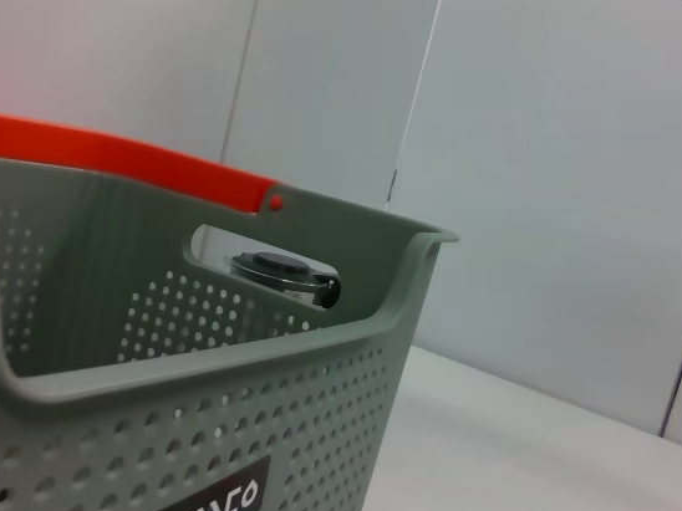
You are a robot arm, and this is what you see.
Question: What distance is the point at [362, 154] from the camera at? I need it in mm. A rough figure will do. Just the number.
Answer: 846

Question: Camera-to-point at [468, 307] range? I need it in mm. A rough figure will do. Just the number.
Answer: 910

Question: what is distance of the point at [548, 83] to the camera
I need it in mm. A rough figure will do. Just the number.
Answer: 849

